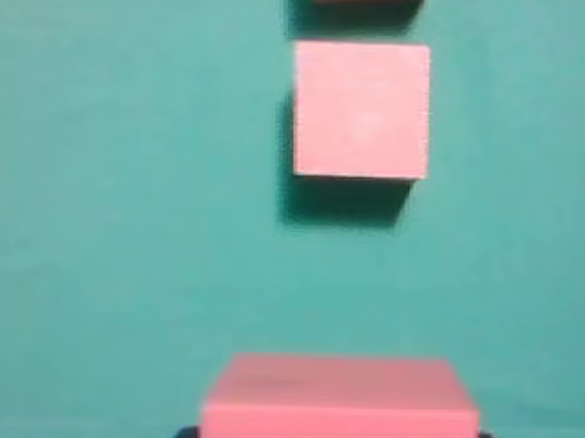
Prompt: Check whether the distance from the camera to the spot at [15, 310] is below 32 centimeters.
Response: yep

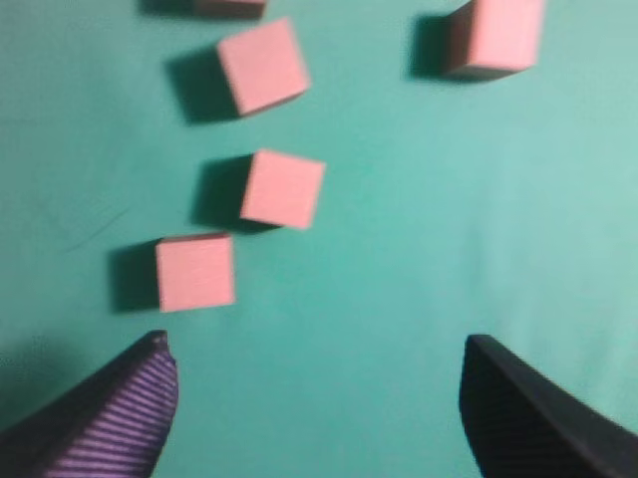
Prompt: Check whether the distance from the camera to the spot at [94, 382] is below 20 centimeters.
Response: yep

